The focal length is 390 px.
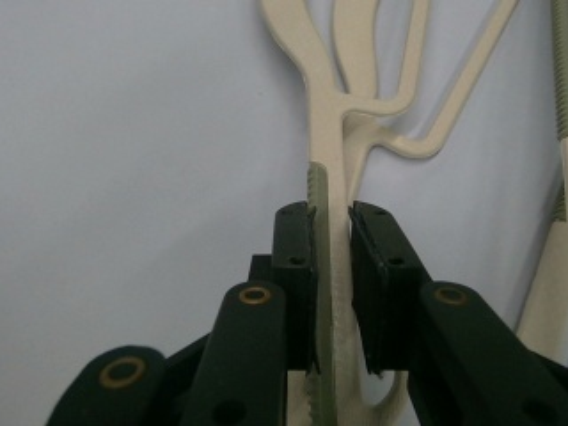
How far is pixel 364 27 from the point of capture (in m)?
0.151

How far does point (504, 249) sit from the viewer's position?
0.126 m

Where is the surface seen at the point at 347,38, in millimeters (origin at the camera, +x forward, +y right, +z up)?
(148, 24, 68)

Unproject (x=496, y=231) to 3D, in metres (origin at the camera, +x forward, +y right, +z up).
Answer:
(0.128, 0.072, -0.006)

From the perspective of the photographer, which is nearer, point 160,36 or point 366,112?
point 366,112

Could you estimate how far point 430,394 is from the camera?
6.6cm

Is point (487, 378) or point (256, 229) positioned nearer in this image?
point (487, 378)

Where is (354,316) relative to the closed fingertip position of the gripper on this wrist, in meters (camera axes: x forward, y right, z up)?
(-0.020, 0.005, -0.018)

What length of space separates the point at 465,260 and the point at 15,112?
0.177 m

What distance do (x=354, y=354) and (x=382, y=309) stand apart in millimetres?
20

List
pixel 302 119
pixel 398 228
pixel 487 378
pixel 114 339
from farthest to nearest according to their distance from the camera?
pixel 302 119
pixel 114 339
pixel 398 228
pixel 487 378

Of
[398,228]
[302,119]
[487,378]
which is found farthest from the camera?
[302,119]

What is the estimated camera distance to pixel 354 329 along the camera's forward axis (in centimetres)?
9.2

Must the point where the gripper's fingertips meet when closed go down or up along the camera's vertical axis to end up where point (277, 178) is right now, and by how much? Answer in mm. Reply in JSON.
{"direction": "up", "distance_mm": 20}

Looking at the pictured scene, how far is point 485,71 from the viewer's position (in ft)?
0.493

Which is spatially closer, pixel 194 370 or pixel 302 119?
pixel 194 370

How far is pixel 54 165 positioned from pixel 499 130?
0.544 ft

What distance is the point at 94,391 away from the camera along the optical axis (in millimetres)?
54

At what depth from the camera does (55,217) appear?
0.137 metres

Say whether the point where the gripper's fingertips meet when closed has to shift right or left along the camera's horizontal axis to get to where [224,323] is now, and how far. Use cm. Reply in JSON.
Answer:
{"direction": "left", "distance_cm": 2.2}

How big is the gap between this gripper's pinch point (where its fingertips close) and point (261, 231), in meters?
0.027

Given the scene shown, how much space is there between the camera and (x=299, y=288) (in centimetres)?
7.8

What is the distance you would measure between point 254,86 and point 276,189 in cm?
4.5

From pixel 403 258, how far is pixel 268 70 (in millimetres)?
106

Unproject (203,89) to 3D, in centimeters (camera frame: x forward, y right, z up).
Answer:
(15.2, -3.2, 4.9)

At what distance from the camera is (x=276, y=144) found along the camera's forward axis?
143 mm

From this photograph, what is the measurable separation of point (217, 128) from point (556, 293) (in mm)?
120
